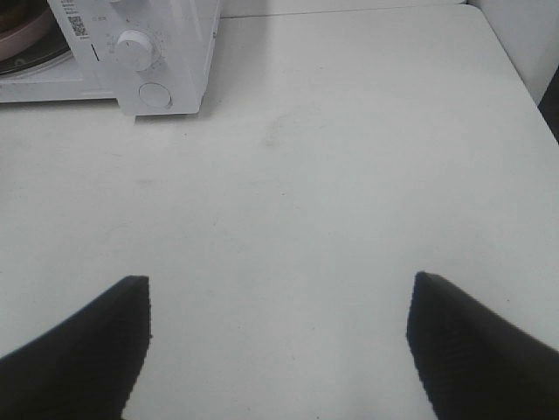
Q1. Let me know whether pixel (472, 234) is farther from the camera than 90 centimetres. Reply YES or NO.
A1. NO

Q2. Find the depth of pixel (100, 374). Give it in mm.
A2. around 89 millimetres

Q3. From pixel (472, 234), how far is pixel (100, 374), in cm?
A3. around 39.0 centimetres

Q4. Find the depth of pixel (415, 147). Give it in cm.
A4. around 48.8 centimetres

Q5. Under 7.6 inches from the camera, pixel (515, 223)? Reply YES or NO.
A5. NO

